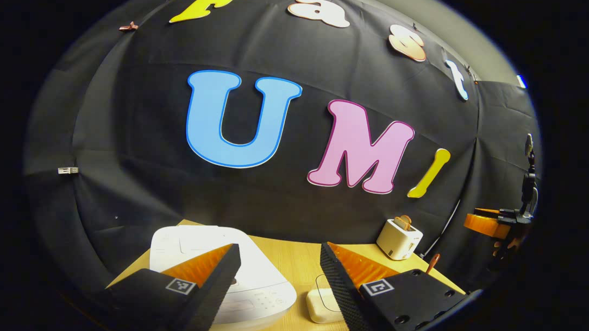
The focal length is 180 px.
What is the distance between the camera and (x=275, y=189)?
0.55 metres

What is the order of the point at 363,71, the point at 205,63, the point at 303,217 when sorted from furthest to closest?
the point at 303,217
the point at 363,71
the point at 205,63

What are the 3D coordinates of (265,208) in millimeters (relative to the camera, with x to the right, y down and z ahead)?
(-96, 168, 573)

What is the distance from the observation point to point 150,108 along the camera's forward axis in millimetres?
397

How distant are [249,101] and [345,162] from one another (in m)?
0.36

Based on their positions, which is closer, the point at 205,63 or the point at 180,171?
the point at 205,63

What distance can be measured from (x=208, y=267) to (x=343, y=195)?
546mm

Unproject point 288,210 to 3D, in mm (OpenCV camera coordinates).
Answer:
(-20, 179, 585)

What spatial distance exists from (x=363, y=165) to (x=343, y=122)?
174 millimetres

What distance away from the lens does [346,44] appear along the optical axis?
0.43m

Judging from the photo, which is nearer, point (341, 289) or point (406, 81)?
point (341, 289)

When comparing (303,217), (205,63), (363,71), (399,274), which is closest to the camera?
(399,274)

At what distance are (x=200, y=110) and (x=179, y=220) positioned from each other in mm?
494

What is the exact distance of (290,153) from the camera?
514mm

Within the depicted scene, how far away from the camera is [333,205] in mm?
596

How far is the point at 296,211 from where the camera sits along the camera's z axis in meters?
0.59

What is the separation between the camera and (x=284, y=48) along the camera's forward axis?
1.370 ft

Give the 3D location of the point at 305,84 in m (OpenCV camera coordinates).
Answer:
(0.035, -0.265, 0.456)

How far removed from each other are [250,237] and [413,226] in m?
0.78

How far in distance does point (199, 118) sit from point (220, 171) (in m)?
0.20

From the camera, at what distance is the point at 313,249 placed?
0.64m

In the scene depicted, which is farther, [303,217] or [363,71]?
[303,217]

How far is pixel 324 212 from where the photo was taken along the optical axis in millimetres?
605
